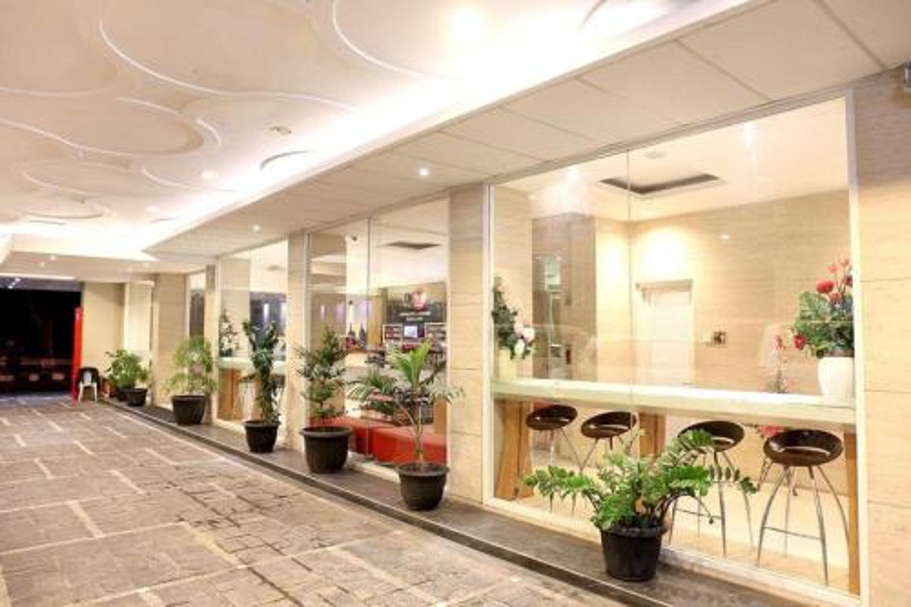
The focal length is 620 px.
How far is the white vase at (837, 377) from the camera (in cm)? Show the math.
Edges: (835, 356), (835, 398)
Actual span ~ 23.0 cm
Apparent span = 398 - 356 = 42 px
Depth = focal length * actual span / apparent span = 620 * 23.0 / 42 = 339.5 cm
